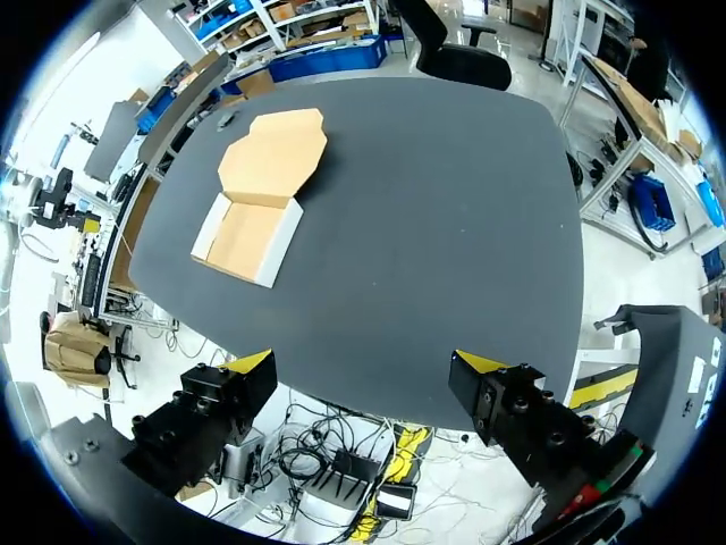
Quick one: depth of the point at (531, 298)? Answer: Roughly 27.0 cm.
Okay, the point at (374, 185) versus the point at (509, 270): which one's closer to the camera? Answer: The point at (509, 270).
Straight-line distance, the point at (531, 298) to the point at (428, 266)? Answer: Roughly 15.7 cm.
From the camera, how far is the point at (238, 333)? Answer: Roughly 35.3 cm.
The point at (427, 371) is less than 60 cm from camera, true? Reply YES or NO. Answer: YES.
